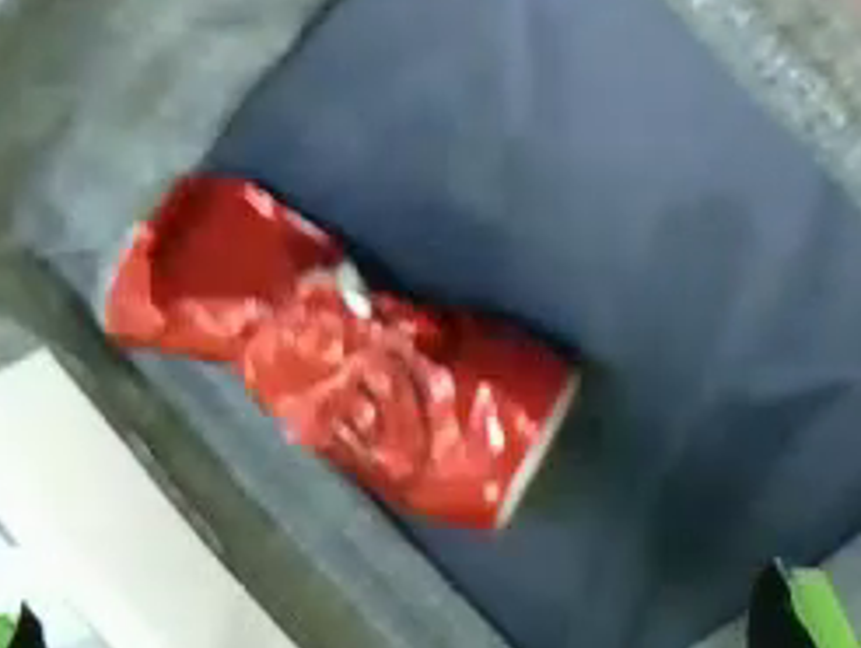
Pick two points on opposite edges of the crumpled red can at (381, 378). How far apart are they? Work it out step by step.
Actual span ≈ 12.5 cm
Edges: (129, 239), (537, 464)
Apparent span = sqrt((537 - 129)^2 + (464 - 239)^2) = 466 px
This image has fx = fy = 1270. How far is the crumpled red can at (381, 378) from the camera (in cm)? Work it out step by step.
Distance = focal length * actual span / apparent span = 1270 * 12.5 / 466 = 34.1 cm
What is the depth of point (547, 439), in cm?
31.5
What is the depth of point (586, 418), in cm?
34.4
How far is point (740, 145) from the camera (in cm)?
30.9
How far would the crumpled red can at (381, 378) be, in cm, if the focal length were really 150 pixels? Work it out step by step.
Distance = focal length * actual span / apparent span = 150 * 12.5 / 466 = 4.0 cm
